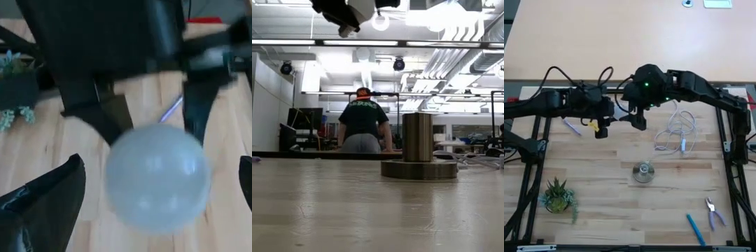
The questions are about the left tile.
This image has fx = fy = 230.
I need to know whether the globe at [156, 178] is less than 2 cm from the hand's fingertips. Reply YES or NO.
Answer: YES
